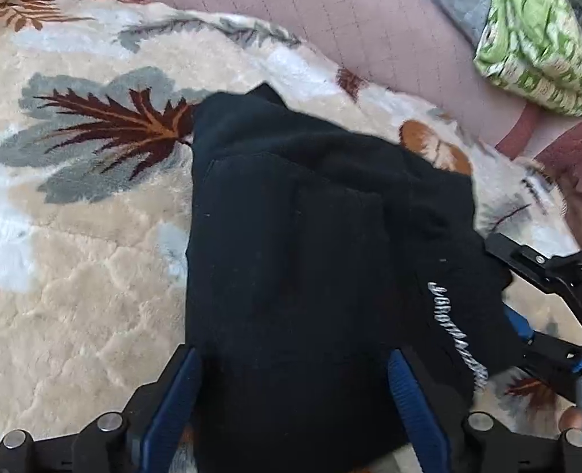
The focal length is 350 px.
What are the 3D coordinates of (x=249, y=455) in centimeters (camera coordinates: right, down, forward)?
(-1.5, 7.7, 10.6)

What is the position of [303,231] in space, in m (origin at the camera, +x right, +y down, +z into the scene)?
(0.005, -0.002, 0.142)

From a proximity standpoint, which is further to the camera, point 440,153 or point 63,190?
point 440,153

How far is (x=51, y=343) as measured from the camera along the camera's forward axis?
0.112 m

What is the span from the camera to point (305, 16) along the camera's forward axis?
15.02 inches

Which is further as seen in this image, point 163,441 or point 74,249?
point 74,249

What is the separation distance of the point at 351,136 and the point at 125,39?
0.713ft

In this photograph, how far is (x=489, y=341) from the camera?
15.9 cm

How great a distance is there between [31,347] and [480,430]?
15.3 cm

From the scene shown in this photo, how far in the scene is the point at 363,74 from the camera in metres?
0.451

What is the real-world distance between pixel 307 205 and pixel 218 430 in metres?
0.096

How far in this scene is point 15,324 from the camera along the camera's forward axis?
0.107 meters

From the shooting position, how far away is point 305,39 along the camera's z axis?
390 millimetres

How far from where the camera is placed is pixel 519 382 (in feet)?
0.766

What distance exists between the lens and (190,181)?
0.190 meters

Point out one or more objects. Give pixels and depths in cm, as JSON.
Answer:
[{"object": "leaf-print blanket", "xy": [11, 275], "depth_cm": 11.5}, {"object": "folded black pants", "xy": [298, 286], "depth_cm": 13.2}]

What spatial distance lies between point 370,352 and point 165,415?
0.267ft

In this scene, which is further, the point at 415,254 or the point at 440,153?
the point at 440,153
